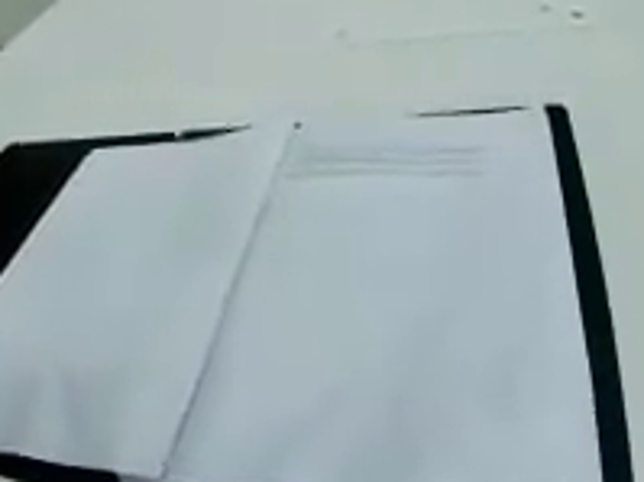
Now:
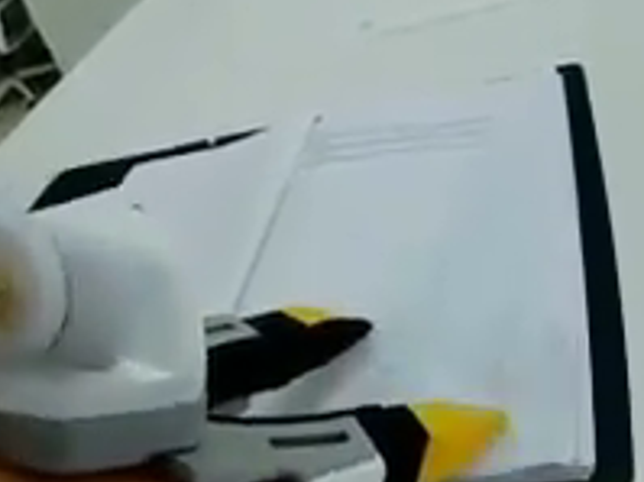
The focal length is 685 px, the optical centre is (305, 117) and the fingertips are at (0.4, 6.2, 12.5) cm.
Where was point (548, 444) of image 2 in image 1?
[553, 473]
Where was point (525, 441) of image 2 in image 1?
[530, 469]
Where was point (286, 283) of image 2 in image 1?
[273, 295]
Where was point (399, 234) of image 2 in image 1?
[391, 256]
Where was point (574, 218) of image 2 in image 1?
[566, 257]
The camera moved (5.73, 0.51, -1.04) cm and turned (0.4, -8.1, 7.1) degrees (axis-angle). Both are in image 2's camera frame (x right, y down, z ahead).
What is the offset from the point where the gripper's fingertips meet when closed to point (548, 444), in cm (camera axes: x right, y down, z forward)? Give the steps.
In image 1: (553, 473)
Lens distortion: too large to triangulate
Estimated depth ≈ 22.6 cm
Right of the camera ≈ 9.2 cm
Down from the camera ≈ 12.4 cm
Offset = (right, down, depth) - fingertips = (9.2, 12.4, 22.6) - (0.4, 6.2, 12.5) = (8.8, 6.2, 10.1) cm
Between the fingers? no
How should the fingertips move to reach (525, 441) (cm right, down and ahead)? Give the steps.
In image 1: (530, 469)
Lens distortion: too large to triangulate
Estimated depth ≈ 23.2 cm
Right of the camera ≈ 8.4 cm
Down from the camera ≈ 12.4 cm
Offset = (right, down, depth) - fingertips = (8.4, 12.4, 23.2) - (0.4, 6.2, 12.5) = (8.0, 6.2, 10.7) cm
Between the fingers? no
